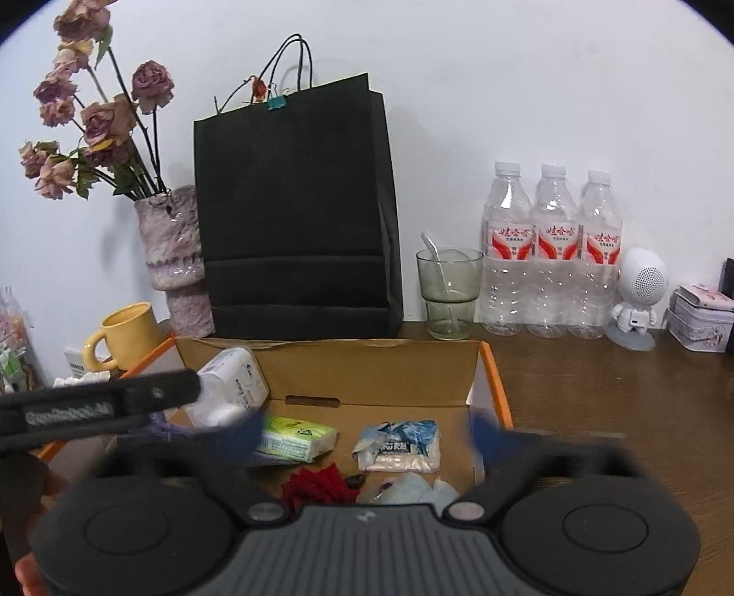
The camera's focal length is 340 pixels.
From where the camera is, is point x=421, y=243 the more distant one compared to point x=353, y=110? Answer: yes
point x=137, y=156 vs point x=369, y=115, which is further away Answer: point x=137, y=156
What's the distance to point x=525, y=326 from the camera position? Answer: 43.2 centimeters
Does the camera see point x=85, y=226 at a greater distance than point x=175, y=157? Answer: yes
